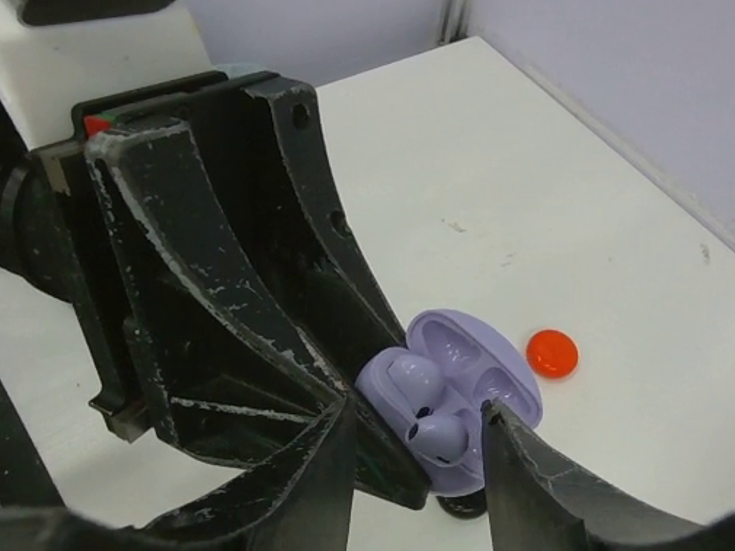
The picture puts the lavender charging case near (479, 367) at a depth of 0.164m.
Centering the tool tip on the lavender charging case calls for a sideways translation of 0.017m to the right.
